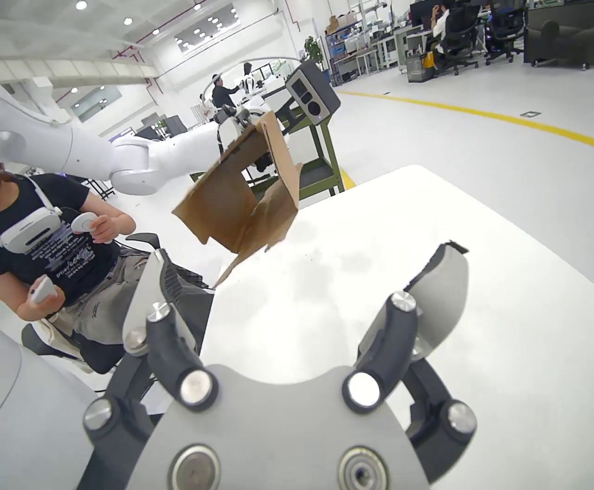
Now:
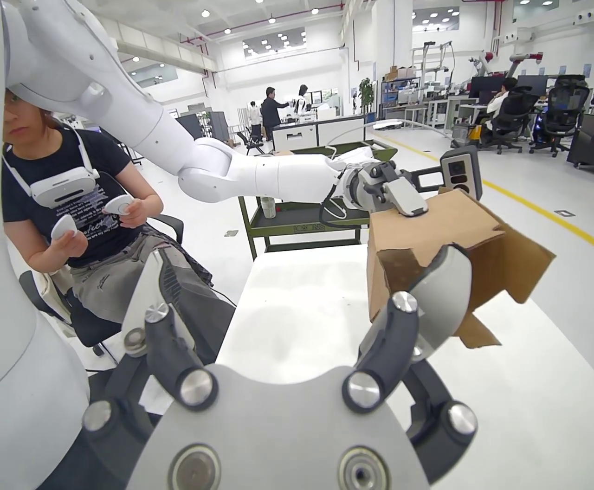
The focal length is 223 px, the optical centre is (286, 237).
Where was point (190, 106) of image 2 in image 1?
[143, 120]
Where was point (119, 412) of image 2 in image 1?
on the gripper
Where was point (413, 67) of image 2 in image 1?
[352, 12]
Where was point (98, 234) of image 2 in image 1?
[78, 268]
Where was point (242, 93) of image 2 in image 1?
[190, 89]
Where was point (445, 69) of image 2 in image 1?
[384, 5]
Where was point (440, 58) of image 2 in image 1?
out of view
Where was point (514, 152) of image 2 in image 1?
[471, 68]
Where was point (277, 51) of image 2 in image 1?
[212, 36]
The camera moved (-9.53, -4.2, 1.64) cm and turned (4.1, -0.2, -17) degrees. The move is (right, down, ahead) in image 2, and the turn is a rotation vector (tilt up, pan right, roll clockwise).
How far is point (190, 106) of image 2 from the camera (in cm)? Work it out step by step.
Match in image 1: (143, 120)
Lens distortion: small
Corrected for the turn = (143, 120) rotated by (-4.1, 0.2, 17) degrees = (186, 105)
Parallax in x = 186 - 190 = -4 px, too small to triangulate
Depth ~ 550.5 cm
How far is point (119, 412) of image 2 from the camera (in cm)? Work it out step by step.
Match in image 1: it moves with the camera, so can't triangulate
Depth ~ 6.2 cm
